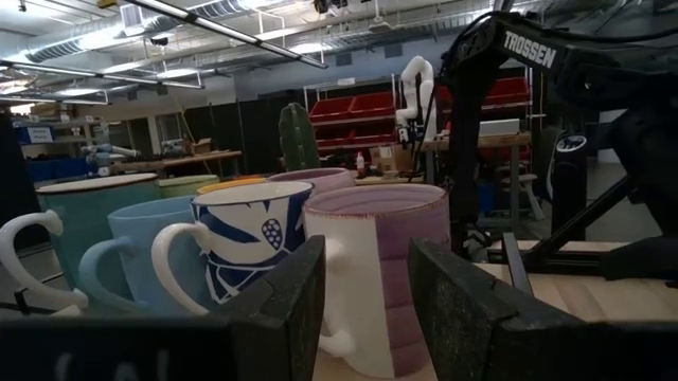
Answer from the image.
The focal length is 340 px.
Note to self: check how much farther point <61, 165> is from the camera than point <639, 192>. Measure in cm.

287cm.

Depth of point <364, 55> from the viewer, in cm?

447cm.

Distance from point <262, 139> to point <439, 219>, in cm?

364cm.

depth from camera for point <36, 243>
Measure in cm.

308cm.

